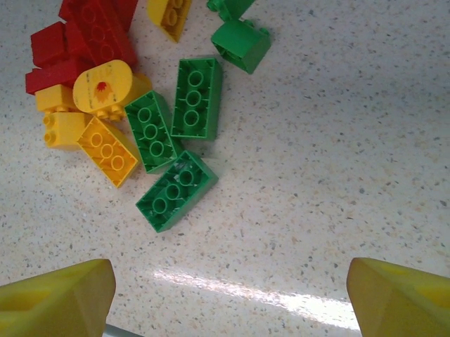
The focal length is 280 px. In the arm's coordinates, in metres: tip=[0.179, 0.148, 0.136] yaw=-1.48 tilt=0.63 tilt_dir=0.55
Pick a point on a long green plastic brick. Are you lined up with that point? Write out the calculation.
Long green plastic brick: at (188, 179)
Where the gripper would land if it went straight down: (279, 230)
Error right in the image ≈ -0.070 m
Error up in the image ≈ 0.040 m
Image right, in the arm's axes = (cos(yaw), sin(yaw)) = (cos(-1.48), sin(-1.48)) = (0.091, -0.996)
Image up, in the arm's axes = (-sin(yaw), cos(yaw)) = (0.996, 0.091)
Move = error right × image right + error up × image up = -0.070 × (0.091, -0.996) + 0.040 × (0.996, 0.091) = (0.033, 0.073) m
Goal = tip + move = (0.179, 0.148) + (0.033, 0.073) = (0.212, 0.221) m
Distance to move = √(0.033² + 0.073²) = 0.080 m
Lined up (within 0.02 m)? 0.080 ≥ 0.02, so no
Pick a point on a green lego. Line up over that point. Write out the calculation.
Green lego: at (199, 86)
Where the gripper would land if it went straight down: (279, 230)
Error right in the image ≈ -0.057 m
Error up in the image ≈ 0.115 m
Image right, in the arm's axes = (cos(yaw), sin(yaw)) = (cos(-1.48), sin(-1.48)) = (0.091, -0.996)
Image up, in the arm's axes = (-sin(yaw), cos(yaw)) = (0.996, 0.091)
Move = error right × image right + error up × image up = -0.057 × (0.091, -0.996) + 0.115 × (0.996, 0.091) = (0.109, 0.067) m
Goal = tip + move = (0.179, 0.148) + (0.109, 0.067) = (0.288, 0.215) m
Distance to move = √(0.109² + 0.067²) = 0.128 m
Lined up before moving (within 0.02 m)? 0.128 ≥ 0.02, so no
